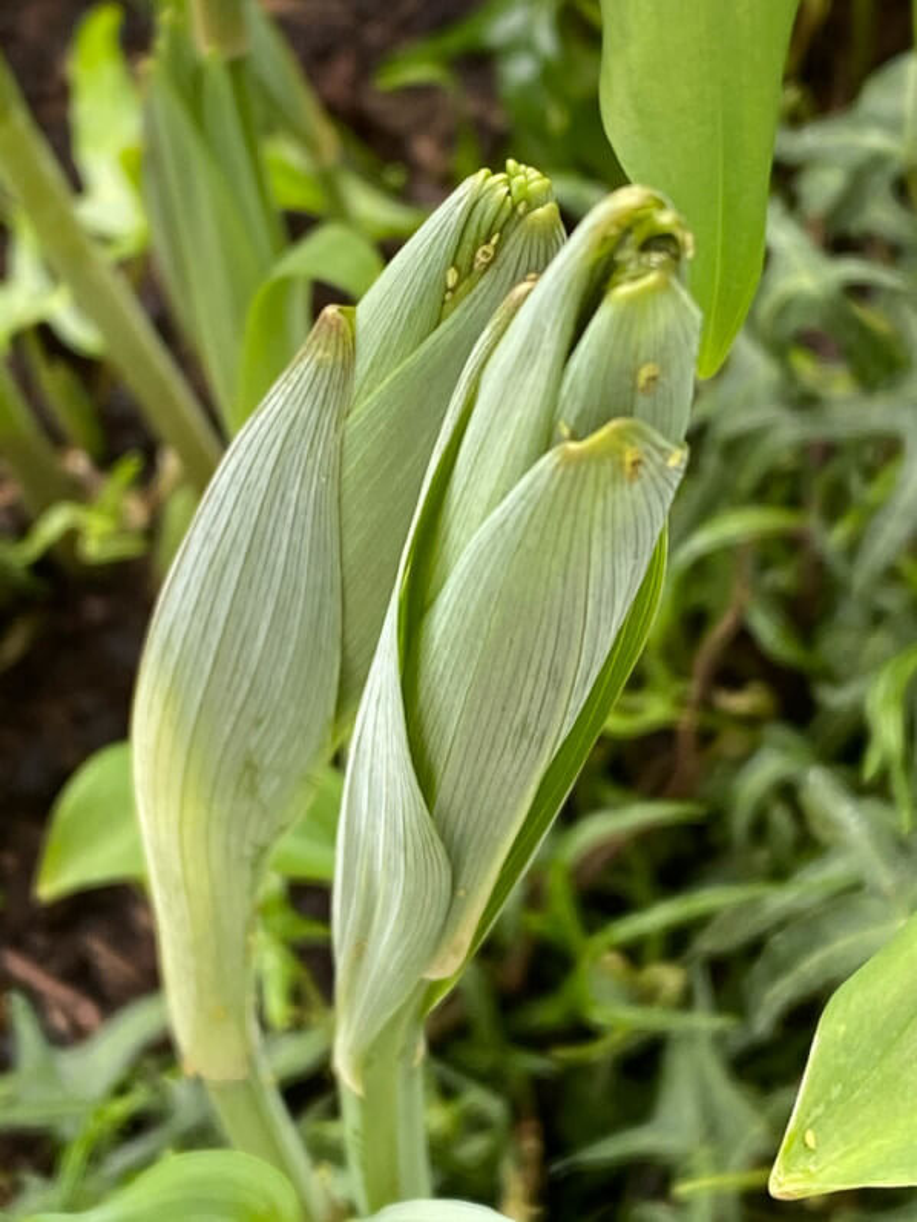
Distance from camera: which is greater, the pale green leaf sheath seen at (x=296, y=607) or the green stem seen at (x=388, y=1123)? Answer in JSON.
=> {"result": "green stem"}
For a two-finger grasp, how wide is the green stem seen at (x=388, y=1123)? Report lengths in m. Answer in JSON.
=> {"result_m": 0.01}
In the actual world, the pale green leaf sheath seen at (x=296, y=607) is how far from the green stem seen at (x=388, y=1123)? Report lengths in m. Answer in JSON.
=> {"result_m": 0.08}
